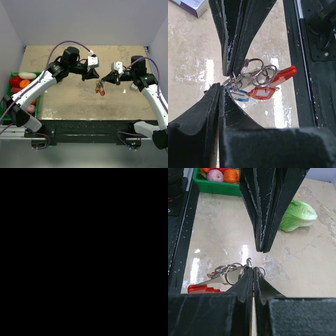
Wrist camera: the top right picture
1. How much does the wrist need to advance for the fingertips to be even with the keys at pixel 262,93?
2.2 cm
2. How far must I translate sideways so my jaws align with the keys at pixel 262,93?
right by 4.2 cm
